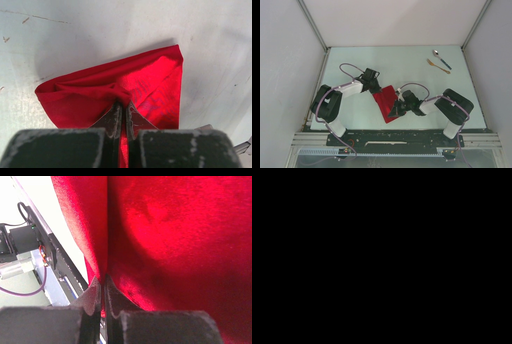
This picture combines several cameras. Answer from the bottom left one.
Distance of the napkin @ (172, 235) from the lens? No need to be exact. Write numbers in words. -> Eighty-five millimetres
From the jaws, how far left or right is the napkin @ (172, 235)? No need to be exact. Write numbers in words. -> Right: forty millimetres
